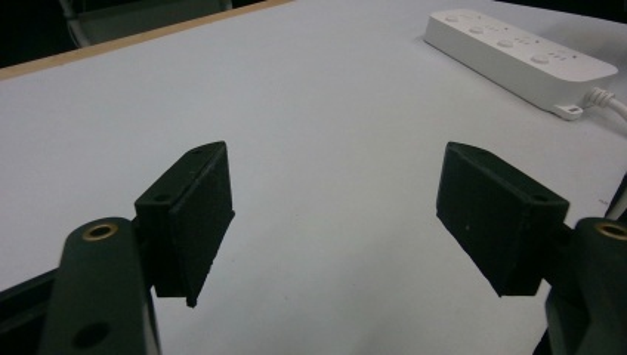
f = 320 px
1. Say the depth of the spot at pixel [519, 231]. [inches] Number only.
3.0
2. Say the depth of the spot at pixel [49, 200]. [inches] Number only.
8.9
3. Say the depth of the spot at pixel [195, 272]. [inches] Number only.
3.3
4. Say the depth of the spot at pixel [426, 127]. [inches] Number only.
11.0
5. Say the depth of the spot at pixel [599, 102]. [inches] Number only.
10.9
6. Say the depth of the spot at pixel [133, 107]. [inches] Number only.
12.5
